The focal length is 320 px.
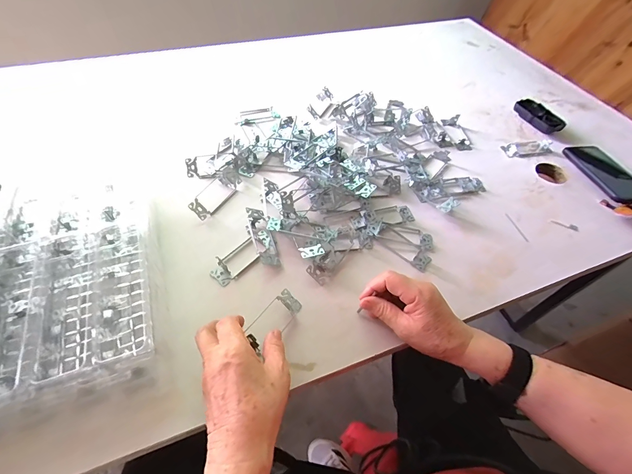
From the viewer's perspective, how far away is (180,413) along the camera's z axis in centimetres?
35.7

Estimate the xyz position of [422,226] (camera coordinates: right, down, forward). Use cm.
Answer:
(17.4, -1.8, 53.0)

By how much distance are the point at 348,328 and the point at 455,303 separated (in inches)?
6.31

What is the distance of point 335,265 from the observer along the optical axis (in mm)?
475

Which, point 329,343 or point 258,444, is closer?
point 258,444

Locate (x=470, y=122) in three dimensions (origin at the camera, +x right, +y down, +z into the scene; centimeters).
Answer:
(35.9, -26.5, 74.8)

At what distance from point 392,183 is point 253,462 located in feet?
1.501

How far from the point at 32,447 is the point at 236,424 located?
25.0 centimetres

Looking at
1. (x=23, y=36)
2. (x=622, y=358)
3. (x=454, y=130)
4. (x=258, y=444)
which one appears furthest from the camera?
(x=23, y=36)

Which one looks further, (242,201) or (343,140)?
(343,140)

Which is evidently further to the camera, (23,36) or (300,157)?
(23,36)

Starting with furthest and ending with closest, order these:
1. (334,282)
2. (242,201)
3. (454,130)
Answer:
(454,130) → (242,201) → (334,282)

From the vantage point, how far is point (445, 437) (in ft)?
1.675

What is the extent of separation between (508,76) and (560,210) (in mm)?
523

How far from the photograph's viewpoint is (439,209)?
538 millimetres

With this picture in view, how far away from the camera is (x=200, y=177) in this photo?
1.898 feet

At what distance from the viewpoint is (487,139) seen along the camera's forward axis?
2.178 feet

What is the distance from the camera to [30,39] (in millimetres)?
1331

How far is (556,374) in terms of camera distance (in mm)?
340

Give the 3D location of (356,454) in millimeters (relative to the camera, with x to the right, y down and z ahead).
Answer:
(93, 507, 751)

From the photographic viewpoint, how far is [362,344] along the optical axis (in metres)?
0.408

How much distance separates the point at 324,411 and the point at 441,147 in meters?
0.854

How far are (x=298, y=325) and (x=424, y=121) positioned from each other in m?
0.518
